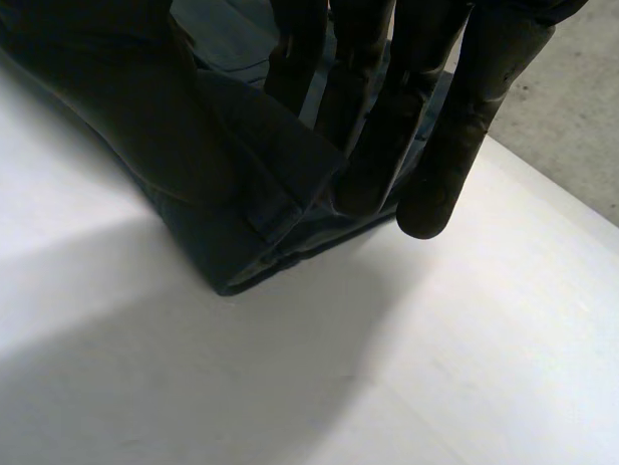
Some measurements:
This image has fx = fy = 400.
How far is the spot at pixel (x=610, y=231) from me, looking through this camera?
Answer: 0.495 meters
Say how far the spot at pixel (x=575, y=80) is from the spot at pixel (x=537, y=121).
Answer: 0.063 meters
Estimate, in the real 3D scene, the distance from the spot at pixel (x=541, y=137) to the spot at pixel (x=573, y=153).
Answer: 0.046 meters
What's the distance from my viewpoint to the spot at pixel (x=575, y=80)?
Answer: 0.516 meters
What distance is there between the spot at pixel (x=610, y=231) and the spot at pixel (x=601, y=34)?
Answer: 0.245 meters
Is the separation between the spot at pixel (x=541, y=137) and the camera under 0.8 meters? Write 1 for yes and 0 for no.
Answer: 1
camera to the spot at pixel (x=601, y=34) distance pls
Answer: 0.490 meters
